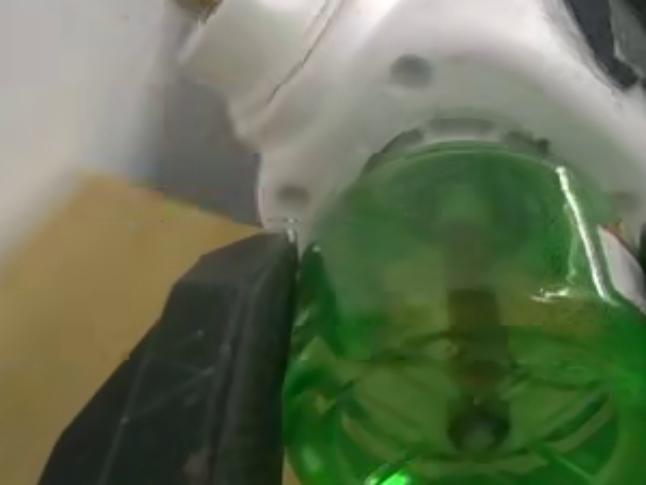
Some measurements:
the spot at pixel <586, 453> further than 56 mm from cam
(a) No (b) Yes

b

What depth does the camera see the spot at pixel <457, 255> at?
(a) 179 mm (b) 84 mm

b

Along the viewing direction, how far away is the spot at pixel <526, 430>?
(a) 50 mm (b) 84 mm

b

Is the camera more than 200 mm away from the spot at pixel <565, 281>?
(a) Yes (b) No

b

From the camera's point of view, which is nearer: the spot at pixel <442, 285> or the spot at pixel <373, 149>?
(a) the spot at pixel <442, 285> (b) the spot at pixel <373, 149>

a

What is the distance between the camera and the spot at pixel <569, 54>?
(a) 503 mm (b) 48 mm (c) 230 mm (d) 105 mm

d

